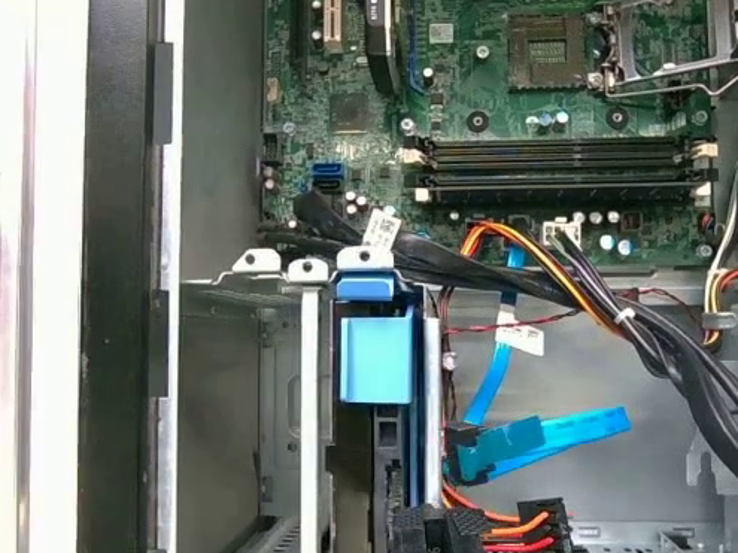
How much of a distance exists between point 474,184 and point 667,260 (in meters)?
0.11

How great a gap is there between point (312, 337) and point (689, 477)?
0.19m

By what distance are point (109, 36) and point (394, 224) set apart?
121mm

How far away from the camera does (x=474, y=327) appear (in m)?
0.32

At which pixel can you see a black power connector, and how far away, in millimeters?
[559,531], 174 millimeters

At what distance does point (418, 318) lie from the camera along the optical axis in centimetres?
19.2

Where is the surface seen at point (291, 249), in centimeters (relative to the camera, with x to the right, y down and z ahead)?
(-4.1, -1.4, 32.0)

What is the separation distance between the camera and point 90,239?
0.18m

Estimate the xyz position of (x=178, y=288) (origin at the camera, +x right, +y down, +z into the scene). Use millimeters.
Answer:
(-57, 4, 181)

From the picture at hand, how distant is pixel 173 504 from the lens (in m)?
0.17

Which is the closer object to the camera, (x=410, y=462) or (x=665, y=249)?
(x=410, y=462)

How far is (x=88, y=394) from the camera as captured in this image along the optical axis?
17.2 centimetres

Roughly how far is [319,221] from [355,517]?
0.14 meters

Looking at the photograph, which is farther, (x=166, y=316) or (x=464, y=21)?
(x=464, y=21)

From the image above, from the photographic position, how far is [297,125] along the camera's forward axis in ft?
1.11

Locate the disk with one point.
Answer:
[373,358]

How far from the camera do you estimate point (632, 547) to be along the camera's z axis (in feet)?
0.97

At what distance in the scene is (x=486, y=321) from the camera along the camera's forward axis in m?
0.32

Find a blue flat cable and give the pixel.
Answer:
(544, 435)
